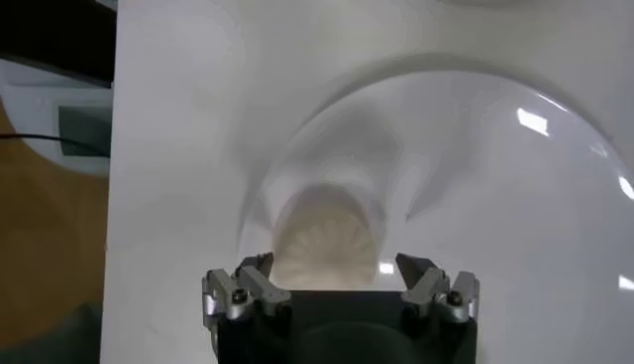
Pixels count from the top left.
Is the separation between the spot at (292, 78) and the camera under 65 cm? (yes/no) Yes.
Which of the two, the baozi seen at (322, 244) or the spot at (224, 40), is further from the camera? spot at (224, 40)
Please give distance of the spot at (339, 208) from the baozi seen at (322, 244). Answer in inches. 1.4
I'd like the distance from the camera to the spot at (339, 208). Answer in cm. 25.3
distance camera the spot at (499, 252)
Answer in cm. 26.1
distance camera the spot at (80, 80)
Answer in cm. 71.8
